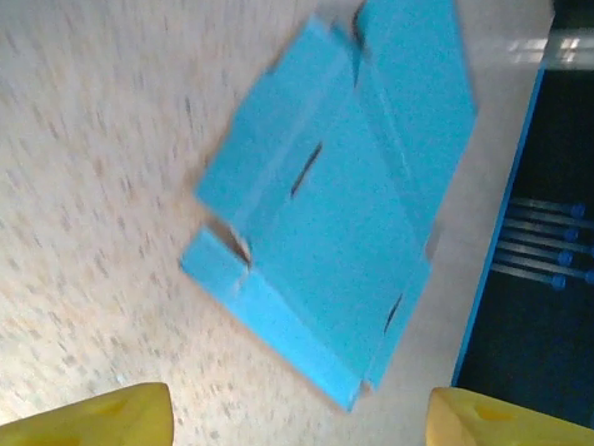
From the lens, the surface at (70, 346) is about 8 in away.
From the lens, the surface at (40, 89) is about 7 in away.
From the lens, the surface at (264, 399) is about 12 in away.
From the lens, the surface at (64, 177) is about 7 in away.
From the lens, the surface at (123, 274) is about 8 in away.
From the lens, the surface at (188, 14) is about 8 in away.
